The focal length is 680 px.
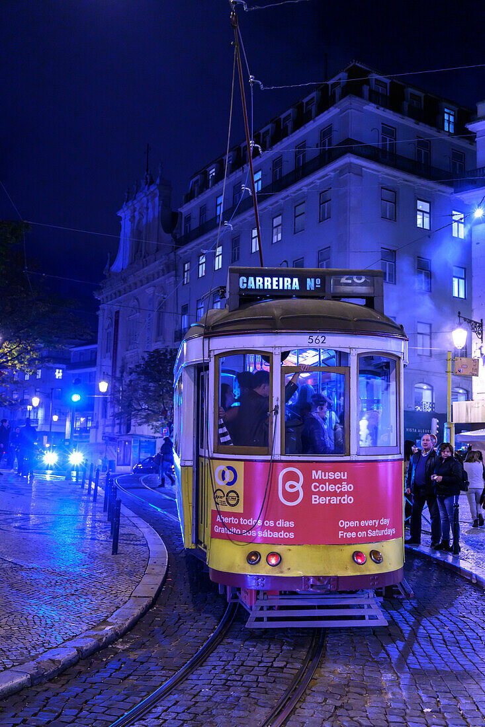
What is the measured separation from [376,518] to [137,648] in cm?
250

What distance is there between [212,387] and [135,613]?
7.85 feet

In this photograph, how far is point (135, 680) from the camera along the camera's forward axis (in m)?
5.20

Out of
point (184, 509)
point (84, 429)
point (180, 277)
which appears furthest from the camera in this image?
point (84, 429)

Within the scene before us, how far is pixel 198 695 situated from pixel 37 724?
1111mm

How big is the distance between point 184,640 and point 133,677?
42.0 inches

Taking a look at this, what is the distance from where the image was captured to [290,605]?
253 inches

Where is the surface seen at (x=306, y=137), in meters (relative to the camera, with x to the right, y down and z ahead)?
(3.24, -11.46, 34.53)

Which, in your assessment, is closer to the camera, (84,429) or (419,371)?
(419,371)

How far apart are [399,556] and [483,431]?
54.7 ft

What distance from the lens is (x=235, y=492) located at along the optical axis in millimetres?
6652

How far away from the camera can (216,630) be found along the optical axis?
21.5 ft

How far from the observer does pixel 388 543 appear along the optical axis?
6652mm

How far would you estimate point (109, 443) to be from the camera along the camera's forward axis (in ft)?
168

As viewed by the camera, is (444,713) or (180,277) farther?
(180,277)

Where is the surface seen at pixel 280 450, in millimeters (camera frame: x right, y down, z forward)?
(365, 828, 6500)

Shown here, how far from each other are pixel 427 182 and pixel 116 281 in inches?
1142

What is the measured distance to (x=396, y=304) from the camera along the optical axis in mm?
32375

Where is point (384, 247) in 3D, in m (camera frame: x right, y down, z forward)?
(6.67, -5.47, 32.19)

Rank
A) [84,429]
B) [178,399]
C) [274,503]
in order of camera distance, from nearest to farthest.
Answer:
[274,503] → [178,399] → [84,429]

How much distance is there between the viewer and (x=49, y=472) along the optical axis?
92.7 ft

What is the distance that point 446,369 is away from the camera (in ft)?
112

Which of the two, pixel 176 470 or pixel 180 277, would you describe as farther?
pixel 180 277
